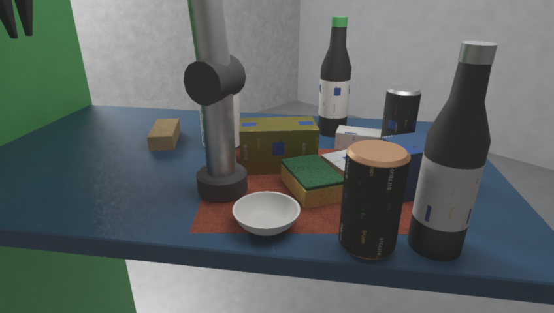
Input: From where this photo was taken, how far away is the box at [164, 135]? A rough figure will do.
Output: Maybe 67cm.
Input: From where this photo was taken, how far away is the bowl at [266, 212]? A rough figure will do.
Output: Maybe 48cm.
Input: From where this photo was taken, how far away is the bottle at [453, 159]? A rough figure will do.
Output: Maybe 36cm.
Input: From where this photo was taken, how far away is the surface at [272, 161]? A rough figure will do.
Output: Maybe 58cm.
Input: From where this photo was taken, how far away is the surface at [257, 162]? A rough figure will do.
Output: Maybe 58cm.
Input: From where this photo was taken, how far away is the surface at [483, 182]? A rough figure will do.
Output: Maybe 57cm.
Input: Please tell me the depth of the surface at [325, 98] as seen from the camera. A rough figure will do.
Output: 72cm or so.
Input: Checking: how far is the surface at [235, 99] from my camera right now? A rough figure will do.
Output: Roughly 65cm from the viewpoint.
